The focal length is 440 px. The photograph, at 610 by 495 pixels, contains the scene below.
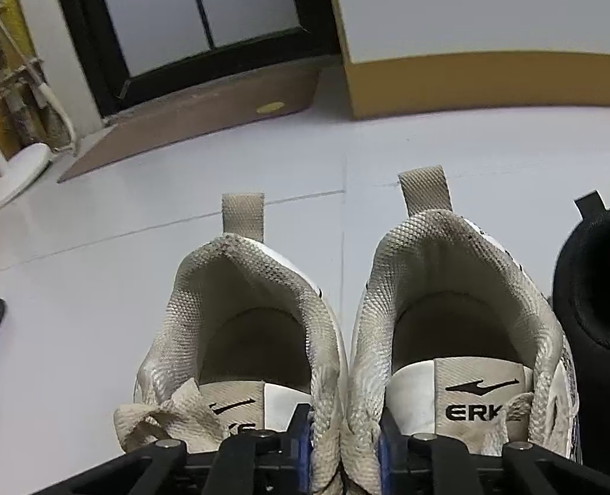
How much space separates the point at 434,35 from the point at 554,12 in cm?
18.6

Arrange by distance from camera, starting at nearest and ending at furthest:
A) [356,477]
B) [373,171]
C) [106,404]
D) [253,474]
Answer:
[253,474]
[356,477]
[106,404]
[373,171]

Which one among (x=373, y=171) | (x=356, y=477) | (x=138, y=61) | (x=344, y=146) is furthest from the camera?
(x=138, y=61)

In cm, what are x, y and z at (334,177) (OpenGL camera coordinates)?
(3.3, 8.1, -50.1)

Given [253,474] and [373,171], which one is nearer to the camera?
[253,474]

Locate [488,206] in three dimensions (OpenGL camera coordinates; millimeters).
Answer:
(173, 42, -391)

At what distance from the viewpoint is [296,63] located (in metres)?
1.064

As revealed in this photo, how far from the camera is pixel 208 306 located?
0.187 m

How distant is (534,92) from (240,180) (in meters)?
0.451

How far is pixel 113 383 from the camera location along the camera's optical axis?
0.316 meters

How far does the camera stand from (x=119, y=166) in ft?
2.555

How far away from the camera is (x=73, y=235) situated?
1.900ft

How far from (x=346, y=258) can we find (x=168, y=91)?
97.7 centimetres

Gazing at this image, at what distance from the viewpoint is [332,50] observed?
104.8 cm

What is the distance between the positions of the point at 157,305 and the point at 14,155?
1079 mm

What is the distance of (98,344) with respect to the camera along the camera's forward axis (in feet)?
1.185

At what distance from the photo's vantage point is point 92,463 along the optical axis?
0.842 feet

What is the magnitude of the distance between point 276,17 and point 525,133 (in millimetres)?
763

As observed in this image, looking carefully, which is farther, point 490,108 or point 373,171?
point 490,108

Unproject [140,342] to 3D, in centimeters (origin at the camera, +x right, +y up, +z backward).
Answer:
(-14.2, -7.7, -34.9)

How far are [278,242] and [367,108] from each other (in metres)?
0.314

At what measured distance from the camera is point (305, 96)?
82.8 centimetres

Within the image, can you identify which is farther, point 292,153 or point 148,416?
point 292,153
